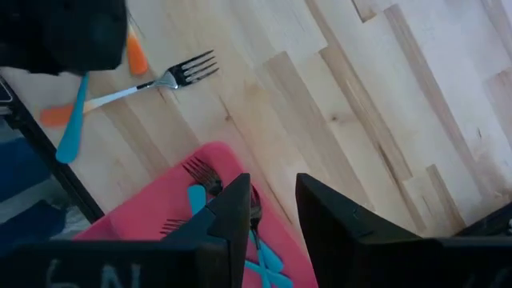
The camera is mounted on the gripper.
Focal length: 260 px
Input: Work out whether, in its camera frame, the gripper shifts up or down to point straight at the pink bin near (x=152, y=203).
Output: Down.
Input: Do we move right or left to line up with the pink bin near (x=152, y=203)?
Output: Left.
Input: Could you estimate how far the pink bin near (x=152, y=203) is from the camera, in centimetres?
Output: 31 cm.
